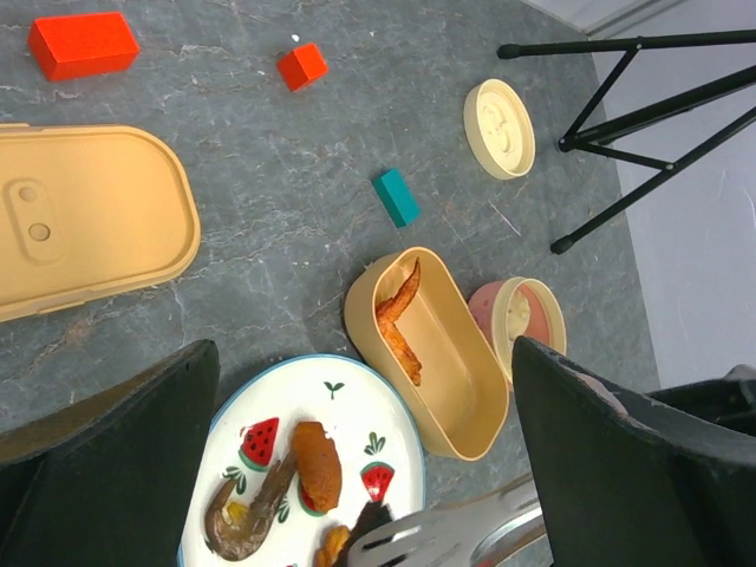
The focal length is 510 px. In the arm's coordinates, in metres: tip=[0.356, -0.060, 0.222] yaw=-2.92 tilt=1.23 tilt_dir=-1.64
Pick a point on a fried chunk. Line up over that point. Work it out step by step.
Fried chunk: pixel (319, 463)
Where the gripper would land: (148, 382)
Offset right in the image ~ 0.117 m
Offset up in the image ~ -0.052 m
Image right, in the arm's axes = (cos(yaw), sin(yaw)) = (cos(-2.92), sin(-2.92)) = (-0.976, -0.220)
Image up, in the arm's axes = (-sin(yaw), cos(yaw)) = (0.220, -0.976)
Move = offset right * image right + offset up * image up = 0.117 * (-0.976, -0.220) + (-0.052) * (0.220, -0.976) = (-0.126, 0.025) m
Goal = tip + move = (0.356, -0.060) + (-0.126, 0.025) = (0.230, -0.035) m
Distance to move = sqrt((-0.126)**2 + 0.025**2) = 0.128 m
Lined up already (within 0.02 m)? 0.128 >= 0.02, so no
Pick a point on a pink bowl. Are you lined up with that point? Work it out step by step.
Pink bowl: pixel (487, 313)
Where the gripper would land: (148, 382)
Offset right in the image ~ 0.298 m
Offset up in the image ~ 0.072 m
Image right, in the arm's axes = (cos(yaw), sin(yaw)) = (cos(-2.92), sin(-2.92)) = (-0.976, -0.220)
Image up, in the arm's axes = (-sin(yaw), cos(yaw)) = (0.220, -0.976)
Move = offset right * image right + offset up * image up = 0.298 * (-0.976, -0.220) + 0.072 * (0.220, -0.976) = (-0.275, -0.136) m
Goal = tip + move = (0.356, -0.060) + (-0.275, -0.136) = (0.081, -0.196) m
Distance to move = sqrt((-0.275)**2 + (-0.136)**2) = 0.307 m
Lined up (within 0.02 m)? 0.307 >= 0.02, so no
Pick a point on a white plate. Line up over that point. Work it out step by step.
White plate: pixel (357, 396)
Where the gripper would land: (148, 382)
Offset right in the image ~ 0.160 m
Offset up in the image ~ -0.005 m
Image right, in the arm's axes = (cos(yaw), sin(yaw)) = (cos(-2.92), sin(-2.92)) = (-0.976, -0.220)
Image up, in the arm's axes = (-sin(yaw), cos(yaw)) = (0.220, -0.976)
Move = offset right * image right + offset up * image up = 0.160 * (-0.976, -0.220) + (-0.005) * (0.220, -0.976) = (-0.157, -0.030) m
Goal = tip + move = (0.356, -0.060) + (-0.157, -0.030) = (0.199, -0.090) m
Distance to move = sqrt((-0.157)**2 + (-0.030)**2) = 0.160 m
Lined up already (within 0.02 m)? 0.160 >= 0.02, so no
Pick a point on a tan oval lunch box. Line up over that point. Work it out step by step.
Tan oval lunch box: pixel (451, 390)
Where the gripper would land: (148, 382)
Offset right in the image ~ 0.280 m
Offset up in the image ~ 0.001 m
Image right, in the arm's axes = (cos(yaw), sin(yaw)) = (cos(-2.92), sin(-2.92)) = (-0.976, -0.220)
Image up, in the arm's axes = (-sin(yaw), cos(yaw)) = (0.220, -0.976)
Move = offset right * image right + offset up * image up = 0.280 * (-0.976, -0.220) + 0.001 * (0.220, -0.976) = (-0.273, -0.063) m
Goal = tip + move = (0.356, -0.060) + (-0.273, -0.063) = (0.083, -0.123) m
Distance to move = sqrt((-0.273)**2 + (-0.063)**2) = 0.280 m
Lined up already (within 0.02 m)? 0.280 >= 0.02, so no
